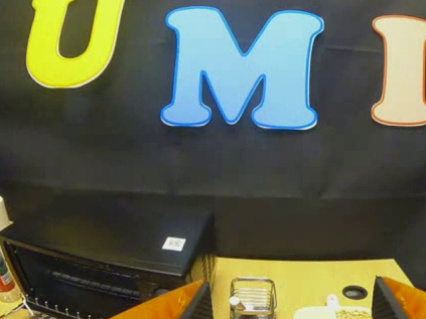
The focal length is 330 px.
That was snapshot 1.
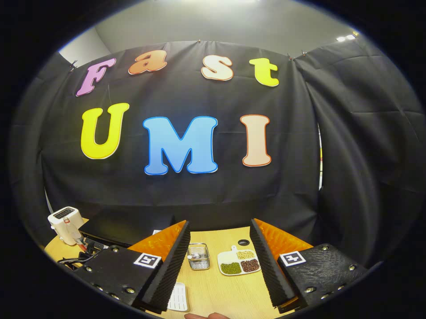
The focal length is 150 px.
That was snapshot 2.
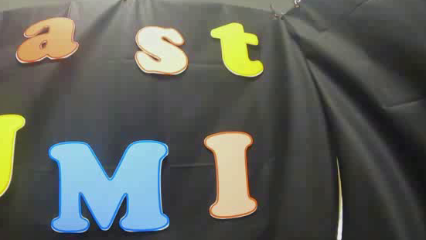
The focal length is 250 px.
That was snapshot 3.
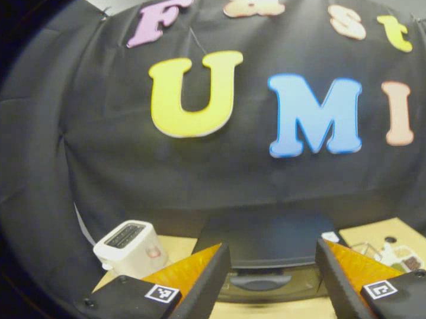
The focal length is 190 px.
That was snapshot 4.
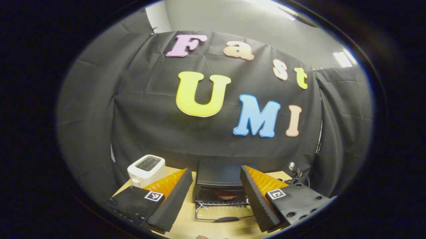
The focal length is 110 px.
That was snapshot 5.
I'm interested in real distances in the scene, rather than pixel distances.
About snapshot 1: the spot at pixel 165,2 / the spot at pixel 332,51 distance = 406 millimetres
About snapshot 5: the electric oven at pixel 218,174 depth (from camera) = 426 millimetres
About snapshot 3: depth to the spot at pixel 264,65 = 916 millimetres
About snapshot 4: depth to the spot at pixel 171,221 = 554 millimetres
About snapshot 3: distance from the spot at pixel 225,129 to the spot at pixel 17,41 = 841 millimetres
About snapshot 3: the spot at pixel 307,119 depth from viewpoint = 839 millimetres
